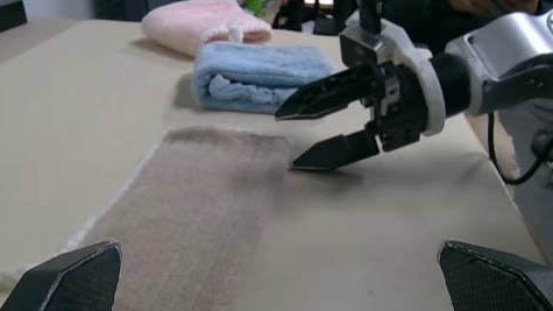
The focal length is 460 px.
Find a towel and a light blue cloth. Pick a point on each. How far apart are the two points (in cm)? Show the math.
Towel: at (181, 26), depth: about 63.4 cm
Light blue cloth: at (250, 78), depth: about 48.2 cm
Offset across the image: about 15.2 cm
Depth offset = 63.4 - 48.2 = 15.2 cm
Distance = sqrt(offset across the image^2 + depth offset^2) = sqrt(15.2^2 + 15.2^2) = 21.5 cm
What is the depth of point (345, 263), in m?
0.287
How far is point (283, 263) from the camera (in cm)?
28.5
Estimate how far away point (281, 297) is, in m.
0.261
